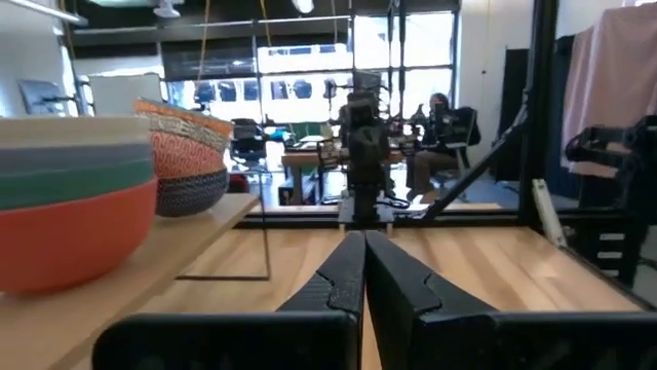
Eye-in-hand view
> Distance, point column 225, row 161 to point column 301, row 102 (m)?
3.50
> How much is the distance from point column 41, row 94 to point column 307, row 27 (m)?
2.89
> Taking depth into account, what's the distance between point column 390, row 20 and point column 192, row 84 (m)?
2.35
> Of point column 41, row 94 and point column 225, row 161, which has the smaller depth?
point column 225, row 161
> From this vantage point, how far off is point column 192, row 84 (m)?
3.83
